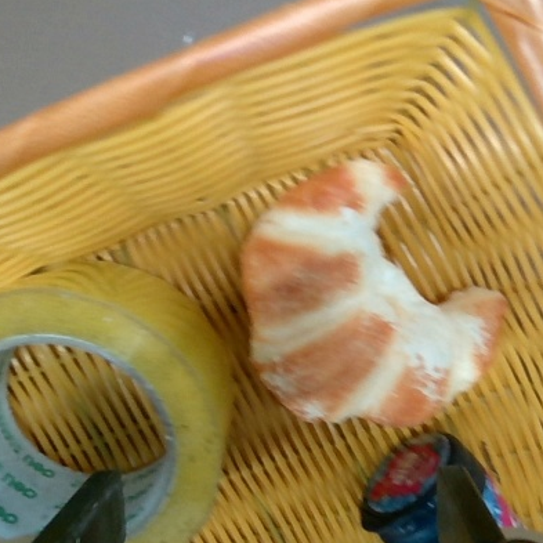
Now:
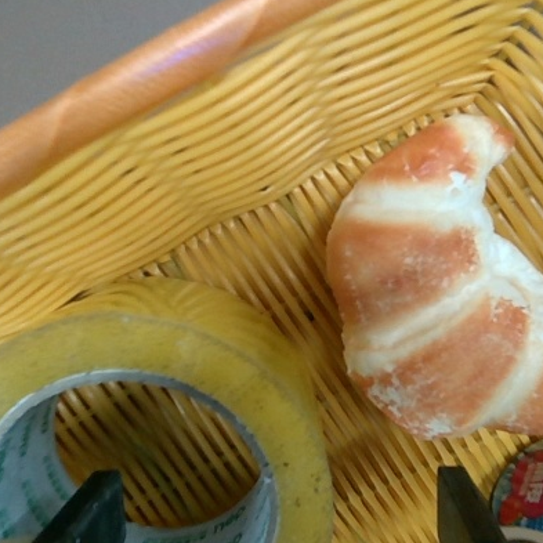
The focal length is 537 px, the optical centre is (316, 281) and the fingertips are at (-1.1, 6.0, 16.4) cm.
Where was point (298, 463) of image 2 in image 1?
[195, 427]
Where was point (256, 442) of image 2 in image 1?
[162, 406]
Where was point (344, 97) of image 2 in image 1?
[268, 134]
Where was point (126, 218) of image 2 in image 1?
[80, 213]
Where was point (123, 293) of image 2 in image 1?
[76, 272]
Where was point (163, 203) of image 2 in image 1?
[112, 204]
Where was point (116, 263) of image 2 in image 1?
[72, 246]
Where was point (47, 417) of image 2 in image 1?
[1, 369]
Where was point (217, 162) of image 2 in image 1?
[158, 176]
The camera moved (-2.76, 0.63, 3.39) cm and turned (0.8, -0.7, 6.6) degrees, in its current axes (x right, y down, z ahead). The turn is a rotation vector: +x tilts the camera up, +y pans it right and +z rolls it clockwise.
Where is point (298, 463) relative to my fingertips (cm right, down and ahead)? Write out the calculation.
Same point in image 1: (195, 427)
Lens distortion: small
Corrected for the turn = (195, 427) rotated by (-0.8, 0.7, -6.6) degrees = (219, 447)
Shift in x = 219 − 298 = -79 px
Pixels from centre = 219 − 316 = -97 px
Depth = (focal length × move right − pixels from centre × move ahead) / shift = (537 × (-2.76) − (-97) × 3.39) / (-79) = (-1482.12 − (-328.83)) / (-79) = -1153.29 / (-79) = 14.6 cm
Right of the camera = (x − centre x) × depth / focal length = (298 − 316) × 14.6 / 537 = -0.5 cm
Down from the camera = (y − centre y) × depth / focal length = (463 − 281) × 14.6 / 537 = 4.9 cm
From the fingertips = (right, down, depth) − fingertips = (-0.5, 4.9, 14.6) − (-1.1, 6.0, 16.4) = (0.6, -1.1, -1.8) cm
Between the fingers? maybe
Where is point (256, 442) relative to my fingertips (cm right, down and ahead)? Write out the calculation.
Same point in image 1: (162, 406)
Lens distortion: small
Corrected for the turn = (162, 406) rotated by (-0.8, 0.7, -6.6) degrees = (184, 430)
Shift in x = 184 − 256 = -72 px
Pixels from centre = 184 − 316 = -132 px
Depth = (focal length × move right − pixels from centre × move ahead) / shift = (537 × (-2.76) − (-132) × 3.39) / (-72) = (-1482.12 − (-447.48)) / (-72) = -1034.64 / (-72) = 14.4 cm
Right of the camera = (x − centre x) × depth / focal length = (256 − 316) × 14.4 / 537 = -1.6 cm
Down from the camera = (y − centre y) × depth / focal length = (442 − 281) × 14.4 / 537 = 4.3 cm
From the fingertips = (right, down, depth) − fingertips = (-1.6, 4.3, 14.4) − (-1.1, 6.0, 16.4) = (-0.5, -1.7, -2.0) cm
Between the fingers? no
